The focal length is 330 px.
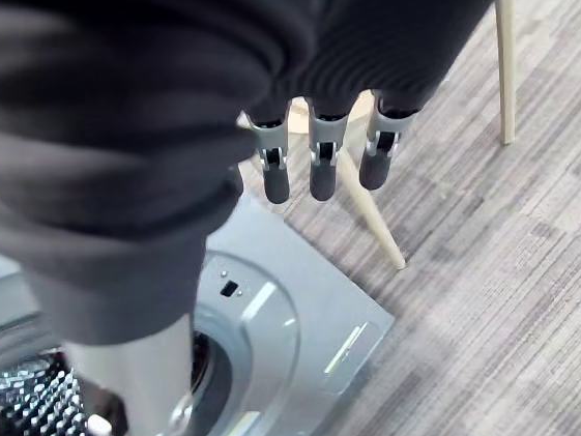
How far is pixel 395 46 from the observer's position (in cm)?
7.7

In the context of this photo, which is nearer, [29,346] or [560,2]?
[29,346]

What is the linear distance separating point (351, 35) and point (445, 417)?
598mm

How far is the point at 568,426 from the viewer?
0.442m

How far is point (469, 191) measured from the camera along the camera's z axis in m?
0.689

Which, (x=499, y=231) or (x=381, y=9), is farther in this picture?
(x=499, y=231)

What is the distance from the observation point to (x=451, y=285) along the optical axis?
0.605 metres

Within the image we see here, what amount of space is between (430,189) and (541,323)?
320 mm

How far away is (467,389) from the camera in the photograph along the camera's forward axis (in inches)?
20.10

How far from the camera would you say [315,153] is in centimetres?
16.8

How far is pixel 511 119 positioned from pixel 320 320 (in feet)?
1.855

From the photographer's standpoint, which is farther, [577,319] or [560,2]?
[560,2]

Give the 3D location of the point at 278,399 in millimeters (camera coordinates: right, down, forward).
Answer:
(-16, 240, 415)

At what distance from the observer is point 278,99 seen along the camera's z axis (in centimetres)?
10.8

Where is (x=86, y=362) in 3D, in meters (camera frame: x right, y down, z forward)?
(-0.043, 0.030, 0.064)

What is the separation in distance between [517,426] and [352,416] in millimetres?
237

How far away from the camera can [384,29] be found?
0.071m
